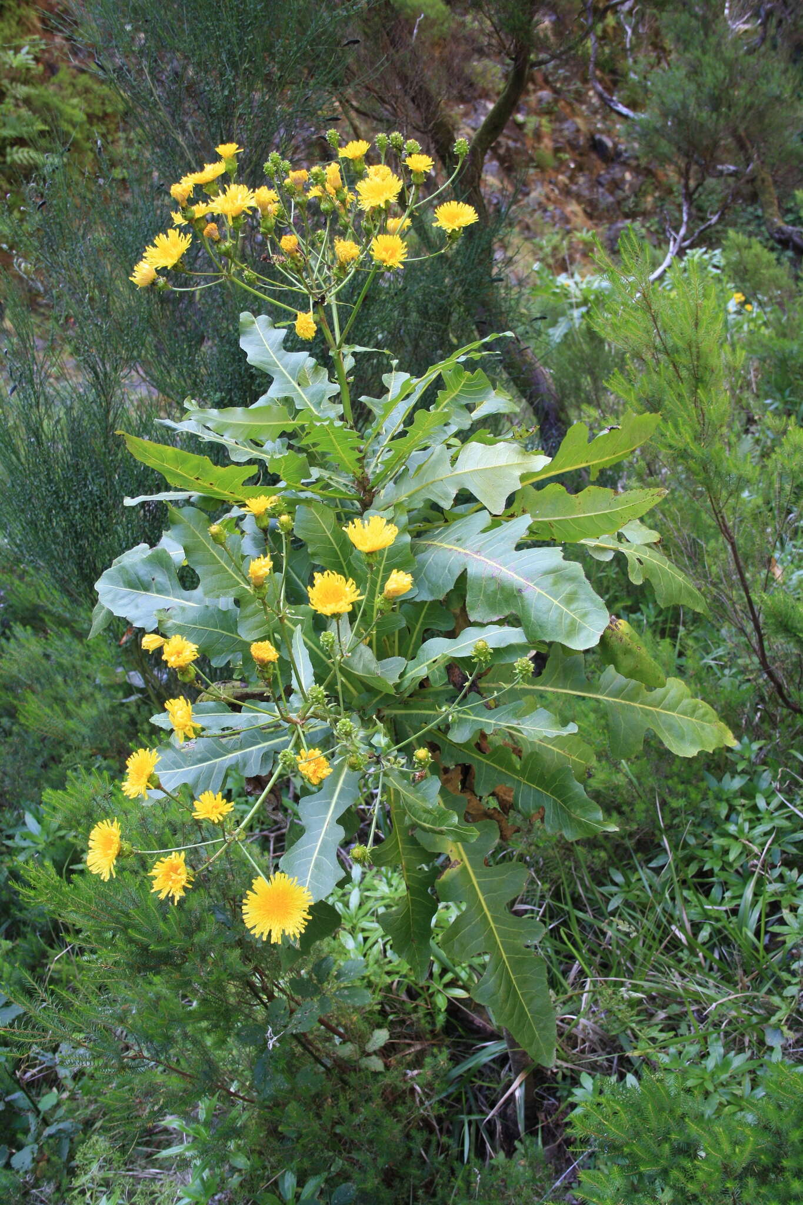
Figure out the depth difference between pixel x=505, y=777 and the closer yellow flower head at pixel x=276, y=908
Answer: 20 cm
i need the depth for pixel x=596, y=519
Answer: 88 cm
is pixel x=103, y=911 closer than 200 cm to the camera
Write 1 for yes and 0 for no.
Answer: 1
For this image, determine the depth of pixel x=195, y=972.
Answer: 101 cm
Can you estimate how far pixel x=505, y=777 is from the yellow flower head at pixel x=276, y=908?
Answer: 29 cm
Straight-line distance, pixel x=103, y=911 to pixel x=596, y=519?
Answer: 67 cm
